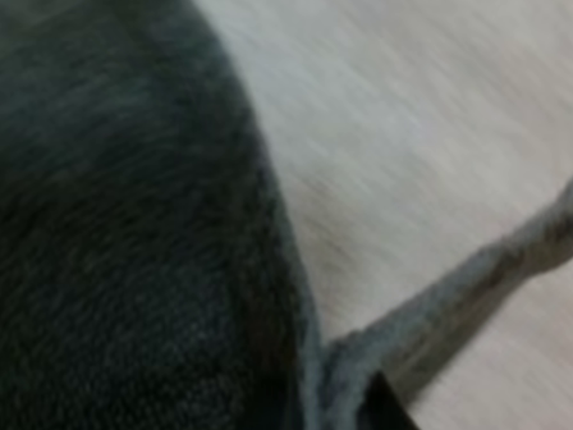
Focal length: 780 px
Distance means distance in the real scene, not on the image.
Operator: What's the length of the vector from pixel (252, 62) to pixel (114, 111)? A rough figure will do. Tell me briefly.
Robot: 13 cm
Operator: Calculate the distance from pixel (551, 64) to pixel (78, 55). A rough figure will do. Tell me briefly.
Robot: Best guess: 29 cm.
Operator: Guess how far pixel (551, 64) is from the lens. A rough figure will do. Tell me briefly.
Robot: Approximately 38 cm.
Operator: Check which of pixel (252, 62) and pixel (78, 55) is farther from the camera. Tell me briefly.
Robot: pixel (252, 62)
